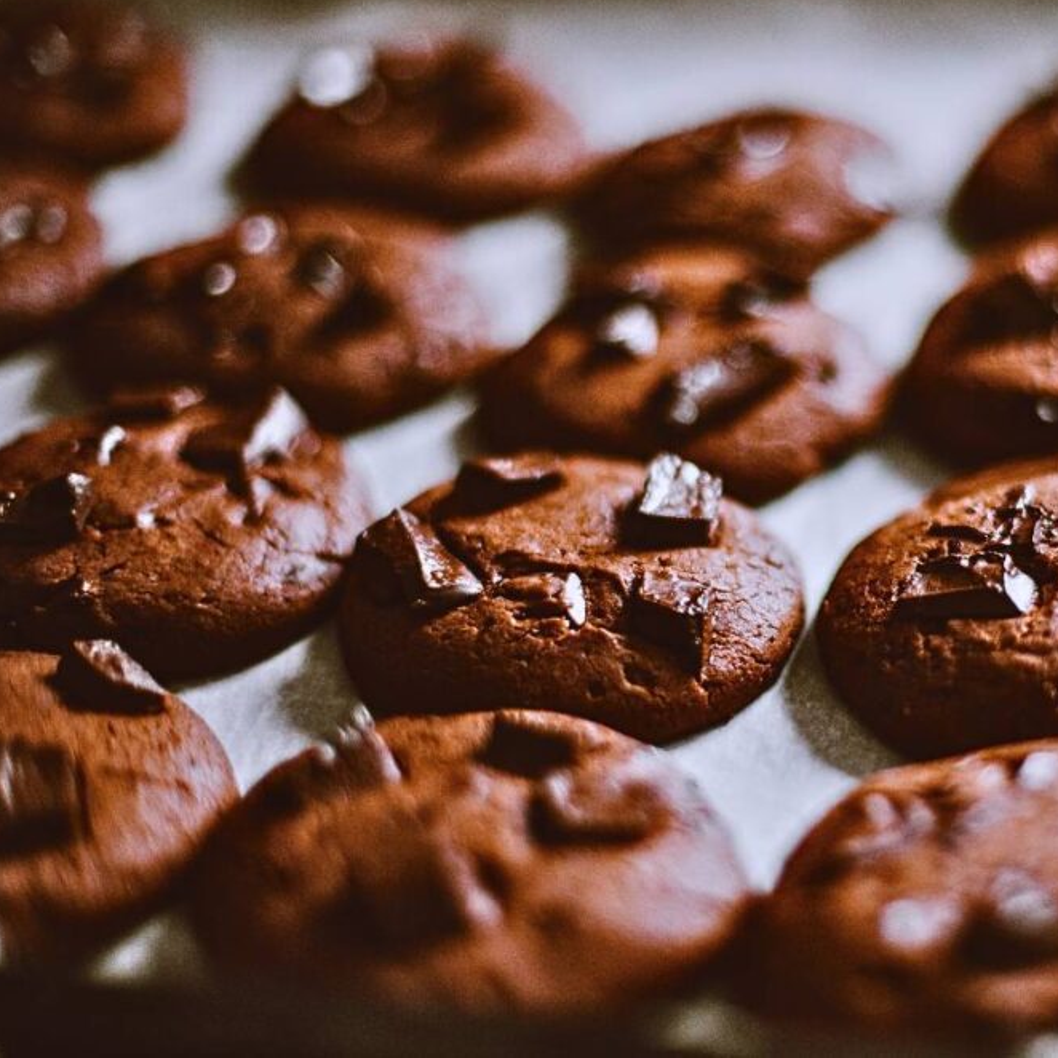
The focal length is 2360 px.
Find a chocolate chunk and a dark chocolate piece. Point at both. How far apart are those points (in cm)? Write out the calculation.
Chocolate chunk: at (419, 890), depth: about 30.3 cm
Dark chocolate piece: at (721, 385), depth: about 40.0 cm
Offset across the image: about 7.8 cm
Depth offset = 40.0 - 30.3 = 9.7 cm
Total distance = sqrt(offset across the image^2 + depth offset^2) = sqrt(7.8^2 + 9.7^2) = 12.4 cm
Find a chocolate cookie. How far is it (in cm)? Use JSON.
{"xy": [1041, 898], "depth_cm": 29.6}
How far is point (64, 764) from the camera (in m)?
0.33
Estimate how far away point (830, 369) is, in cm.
40.7
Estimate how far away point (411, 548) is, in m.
0.36
